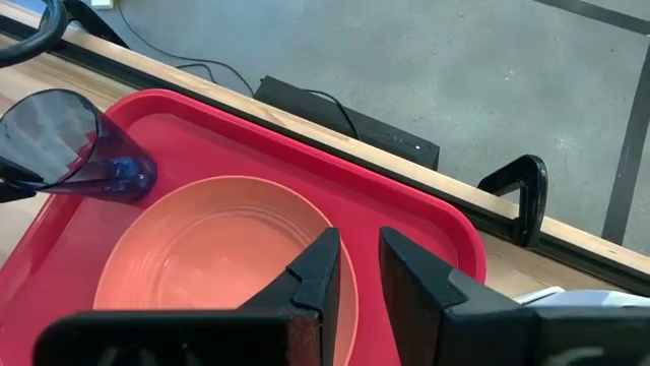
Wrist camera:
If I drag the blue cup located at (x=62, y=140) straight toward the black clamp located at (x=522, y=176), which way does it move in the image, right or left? right
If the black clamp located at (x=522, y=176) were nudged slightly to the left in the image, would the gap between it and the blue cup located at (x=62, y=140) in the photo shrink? yes
